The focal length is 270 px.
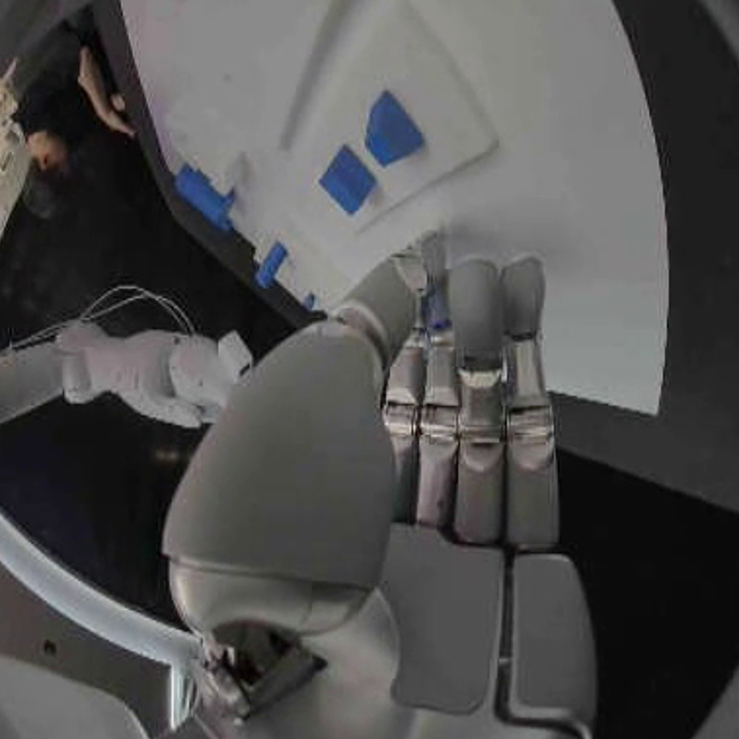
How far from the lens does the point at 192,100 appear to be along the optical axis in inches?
4.71

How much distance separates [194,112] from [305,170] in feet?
0.323

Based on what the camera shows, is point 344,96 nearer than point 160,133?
Yes

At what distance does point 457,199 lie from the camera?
0.355 feet

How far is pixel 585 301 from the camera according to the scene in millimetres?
104

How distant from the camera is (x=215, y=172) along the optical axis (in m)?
0.176

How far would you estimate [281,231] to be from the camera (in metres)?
0.225

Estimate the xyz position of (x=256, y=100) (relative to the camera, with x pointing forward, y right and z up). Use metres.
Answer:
(0.106, -0.060, 0.117)

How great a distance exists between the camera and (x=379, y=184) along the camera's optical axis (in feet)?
0.387

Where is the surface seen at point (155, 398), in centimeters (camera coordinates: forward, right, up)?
(32.6, -33.0, -3.7)

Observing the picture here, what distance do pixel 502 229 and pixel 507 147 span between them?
1.36 inches

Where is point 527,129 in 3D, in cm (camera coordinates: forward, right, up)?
(6.7, 5.5, 6.5)

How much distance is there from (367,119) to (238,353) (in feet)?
1.041

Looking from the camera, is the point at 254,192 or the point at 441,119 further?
the point at 254,192

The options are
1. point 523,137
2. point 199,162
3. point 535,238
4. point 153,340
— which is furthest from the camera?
point 153,340

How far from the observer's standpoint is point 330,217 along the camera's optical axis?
171 millimetres

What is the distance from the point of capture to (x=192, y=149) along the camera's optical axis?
0.534 feet

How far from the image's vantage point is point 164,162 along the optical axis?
0.896 feet

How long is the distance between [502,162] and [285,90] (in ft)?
0.329

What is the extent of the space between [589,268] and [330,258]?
189 millimetres

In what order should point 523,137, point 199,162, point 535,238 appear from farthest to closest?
point 199,162 > point 535,238 > point 523,137

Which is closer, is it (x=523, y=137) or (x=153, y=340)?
(x=523, y=137)

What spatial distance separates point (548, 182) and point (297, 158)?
13.8 centimetres
